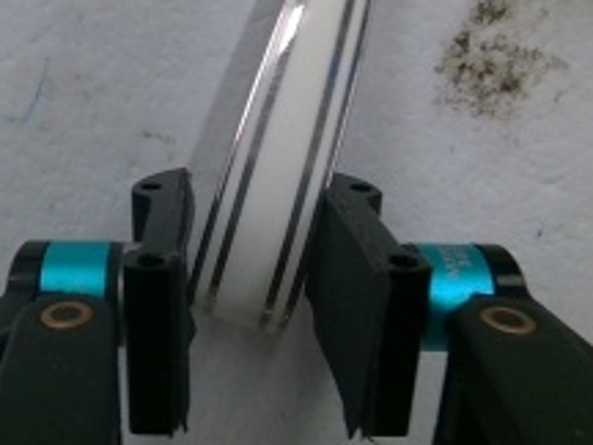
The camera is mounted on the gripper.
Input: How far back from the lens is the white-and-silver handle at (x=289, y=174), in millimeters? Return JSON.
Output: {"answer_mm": 99}
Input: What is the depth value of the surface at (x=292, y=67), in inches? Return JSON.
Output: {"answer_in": 4}
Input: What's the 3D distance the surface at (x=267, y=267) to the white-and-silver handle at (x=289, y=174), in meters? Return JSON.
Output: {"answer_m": 0.02}
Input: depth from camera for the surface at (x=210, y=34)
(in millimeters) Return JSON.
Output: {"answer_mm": 111}
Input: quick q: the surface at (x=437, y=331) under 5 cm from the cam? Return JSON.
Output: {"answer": false}
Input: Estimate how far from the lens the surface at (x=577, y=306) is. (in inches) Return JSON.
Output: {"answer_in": 5}
